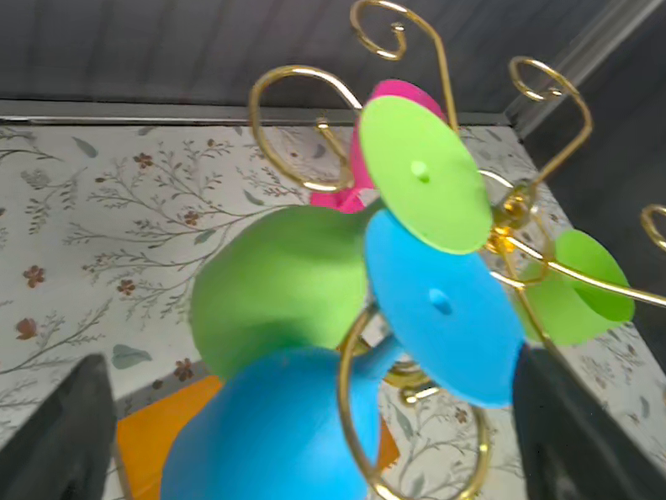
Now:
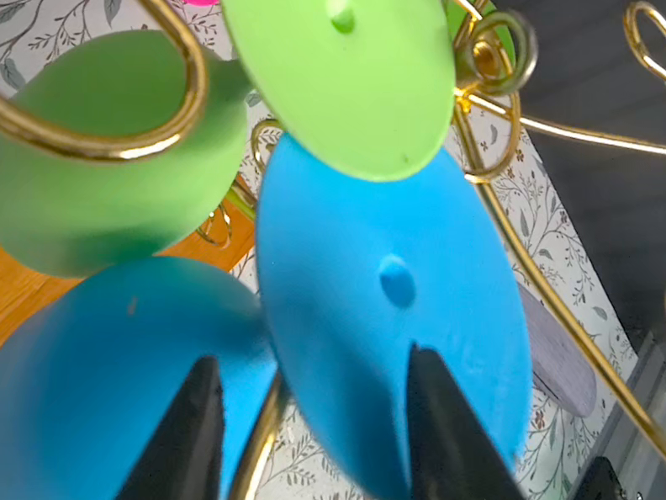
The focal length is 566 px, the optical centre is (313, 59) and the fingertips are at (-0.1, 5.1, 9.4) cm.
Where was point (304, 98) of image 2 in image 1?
[398, 206]
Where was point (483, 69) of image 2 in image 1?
[511, 214]
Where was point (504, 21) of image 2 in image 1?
[524, 193]
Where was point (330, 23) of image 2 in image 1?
[415, 177]
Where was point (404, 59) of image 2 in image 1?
[456, 199]
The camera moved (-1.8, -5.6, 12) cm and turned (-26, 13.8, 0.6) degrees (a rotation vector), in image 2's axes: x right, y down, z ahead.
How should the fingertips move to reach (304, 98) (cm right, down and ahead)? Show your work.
Same point in image 1: (398, 206)
Lens distortion: small, but non-square pixels can throw off triangulation
Depth by eye ~ 11.2 cm
Right of the camera = (x - centre x) * depth / focal length = (304 - 313) * 11.2 / 566 = -0.2 cm
Down from the camera = (y - centre y) * depth / focal length = (98 - 59) * 11.2 / 566 = 0.8 cm
From the fingertips = (right, down, depth) - fingertips = (-0.2, 0.8, 11.2) - (-0.1, 5.1, 9.4) = (-0.1, -4.3, 1.8) cm
Between the fingers? no
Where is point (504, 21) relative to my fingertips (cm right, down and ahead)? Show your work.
Same point in image 1: (524, 193)
Lens distortion: small
With the camera's turn undone = (524, 193) rotated by (26, -13.8, -0.6) degrees = (377, -71)
Disparity in x = 377 - 504 = -127 px
Pixels from centre = 377 - 313 = 64 px
Depth = (focal length * move right - pixels from centre * move ahead) / disparity = (566 * (-1.8) - 64 * 12) / (-127) = (-1018.8 - 768) / (-127) = -1786.8 / (-127) = 14.1 cm
Right of the camera = (x - centre x) * depth / focal length = (504 - 313) * 14.1 / 566 = 4.8 cm
Down from the camera = (y - centre y) * depth / focal length = (21 - 59) * 14.1 / 566 = -0.9 cm
From the fingertips = (right, down, depth) - fingertips = (4.8, -0.9, 14.1) - (-0.1, 5.1, 9.4) = (4.9, -6.0, 4.7) cm
Between the fingers? no
